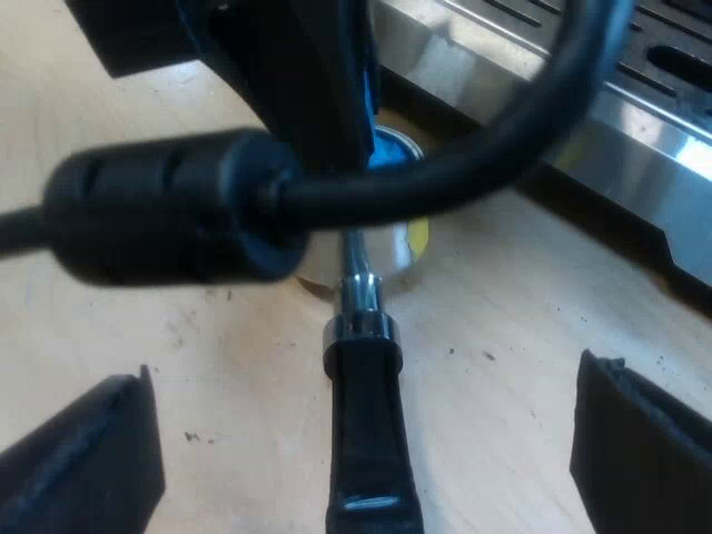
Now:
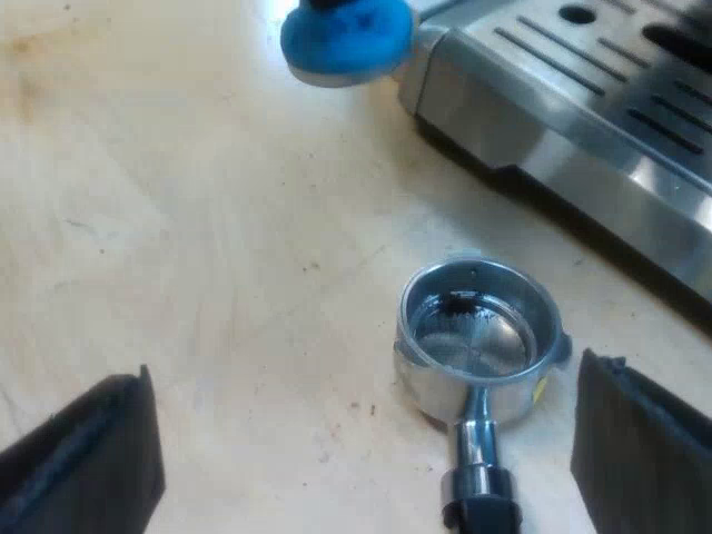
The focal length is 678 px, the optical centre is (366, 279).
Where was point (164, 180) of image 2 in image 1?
out of view
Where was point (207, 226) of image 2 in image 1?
[39, 133]
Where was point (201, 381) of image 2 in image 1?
[35, 280]
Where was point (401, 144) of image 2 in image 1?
hidden
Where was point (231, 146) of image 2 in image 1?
[67, 58]
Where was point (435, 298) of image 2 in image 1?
hidden
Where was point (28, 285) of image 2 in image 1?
out of view
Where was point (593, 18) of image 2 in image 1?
out of view
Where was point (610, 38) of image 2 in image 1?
out of view
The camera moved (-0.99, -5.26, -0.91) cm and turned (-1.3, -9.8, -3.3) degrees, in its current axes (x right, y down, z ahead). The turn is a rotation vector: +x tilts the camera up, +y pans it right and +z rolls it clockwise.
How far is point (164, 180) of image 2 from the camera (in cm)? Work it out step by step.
Match in image 1: out of view, so can't triangulate
Depth ≈ 35.1 cm
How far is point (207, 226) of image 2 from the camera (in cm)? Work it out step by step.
Match in image 1: (39, 133)
Lens distortion: small
Without the rotation = (39, 133) rotated by (1.3, 9.8, 3.3) degrees = (180, 112)
Disparity in y = 112 − 226 = -114 px
Pixels from centre = 112 − 279 = -167 px
Depth = (focal length × move down − pixels from centre × move ahead) ÷ disparity = (678 × (-5.26) − (-167) × (-0.91)) ÷ (-114) = (-3566.28 − 151.97) ÷ (-114) = -3718.25 ÷ (-114) = 32.6 cm
